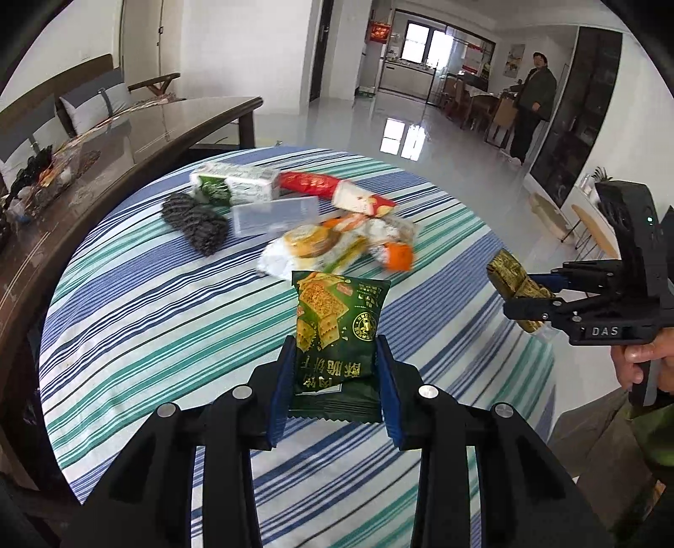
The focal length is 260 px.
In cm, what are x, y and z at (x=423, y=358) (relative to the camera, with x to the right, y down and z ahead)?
(7.9, 6.8, 21.5)

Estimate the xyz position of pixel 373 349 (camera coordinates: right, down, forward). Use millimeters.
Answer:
(17, 30, 111)

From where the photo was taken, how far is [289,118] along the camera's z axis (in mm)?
2128

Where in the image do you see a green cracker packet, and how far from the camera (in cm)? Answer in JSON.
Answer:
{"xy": [337, 321], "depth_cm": 11.6}

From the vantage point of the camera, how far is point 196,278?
23.8cm

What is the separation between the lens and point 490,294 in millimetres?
280

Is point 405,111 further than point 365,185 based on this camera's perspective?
Yes

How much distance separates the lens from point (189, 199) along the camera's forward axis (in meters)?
0.266

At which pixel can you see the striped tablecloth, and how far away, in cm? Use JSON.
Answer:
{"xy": [148, 337], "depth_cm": 18.7}

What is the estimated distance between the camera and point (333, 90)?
293.5 cm

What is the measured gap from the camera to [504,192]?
5.819 ft

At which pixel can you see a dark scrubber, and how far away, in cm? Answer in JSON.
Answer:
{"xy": [194, 224], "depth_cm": 23.7}

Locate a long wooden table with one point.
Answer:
(127, 139)

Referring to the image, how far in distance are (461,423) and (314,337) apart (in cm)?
7.2

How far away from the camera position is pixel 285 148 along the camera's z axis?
1.565 ft

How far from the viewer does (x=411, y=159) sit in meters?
1.787

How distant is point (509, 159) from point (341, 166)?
143.82 inches

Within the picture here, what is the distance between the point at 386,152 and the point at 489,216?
909 mm

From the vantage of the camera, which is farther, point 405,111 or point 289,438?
point 405,111

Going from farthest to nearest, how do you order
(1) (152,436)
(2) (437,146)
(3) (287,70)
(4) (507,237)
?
(2) (437,146)
(3) (287,70)
(4) (507,237)
(1) (152,436)

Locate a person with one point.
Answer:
(533,106)

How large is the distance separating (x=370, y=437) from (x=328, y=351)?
0.346 feet
